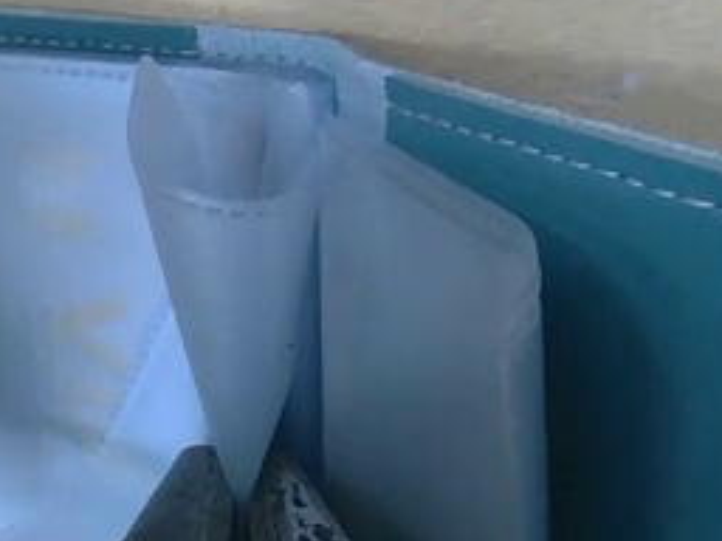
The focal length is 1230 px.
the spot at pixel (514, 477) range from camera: 5 in
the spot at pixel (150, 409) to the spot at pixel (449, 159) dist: 2 in
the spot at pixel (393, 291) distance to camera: 5 in
